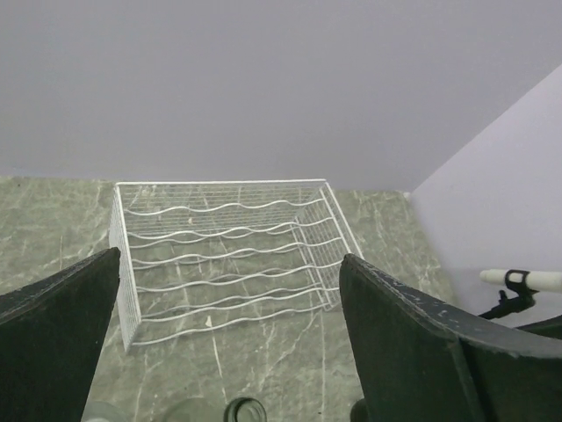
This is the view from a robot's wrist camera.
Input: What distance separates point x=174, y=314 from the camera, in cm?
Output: Looks like 59.3 cm.
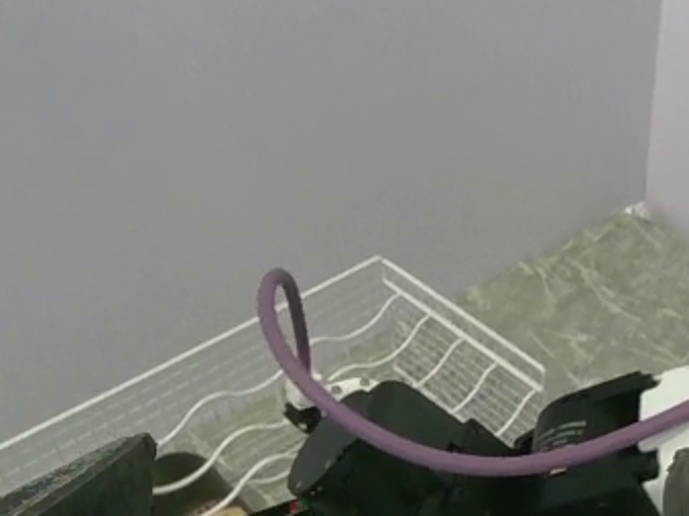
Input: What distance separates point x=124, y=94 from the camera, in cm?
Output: Looks like 66.7 cm.
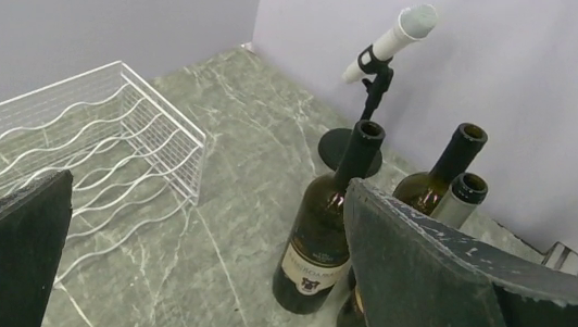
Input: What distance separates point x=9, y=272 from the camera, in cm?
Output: Looks like 10.0 cm.
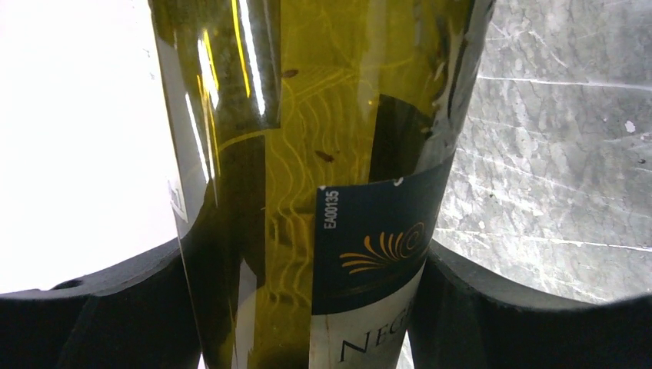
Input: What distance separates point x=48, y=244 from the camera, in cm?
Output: Looks like 51.5 cm.
